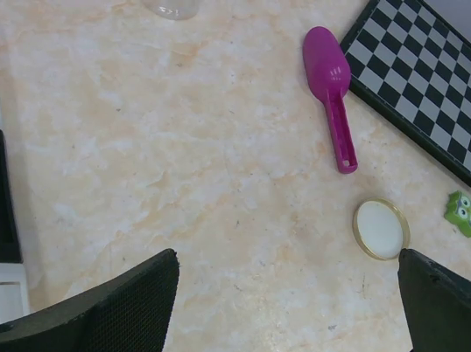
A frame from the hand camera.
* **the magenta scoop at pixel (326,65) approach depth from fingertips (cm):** 39.8
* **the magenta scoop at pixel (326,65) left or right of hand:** right
